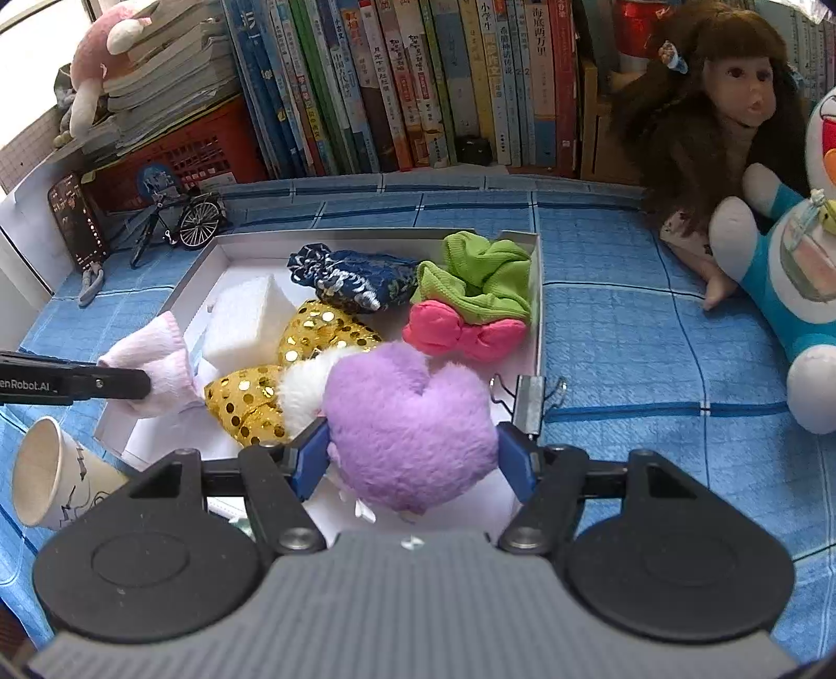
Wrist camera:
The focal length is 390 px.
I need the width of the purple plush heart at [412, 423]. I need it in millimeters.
53 millimeters

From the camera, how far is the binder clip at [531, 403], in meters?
0.183 meters

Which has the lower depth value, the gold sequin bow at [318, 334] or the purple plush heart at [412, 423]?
the purple plush heart

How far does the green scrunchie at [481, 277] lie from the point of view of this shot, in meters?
0.228 meters

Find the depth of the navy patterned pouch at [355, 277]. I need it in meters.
0.243 meters

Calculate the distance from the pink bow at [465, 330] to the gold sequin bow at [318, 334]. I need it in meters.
0.088 meters

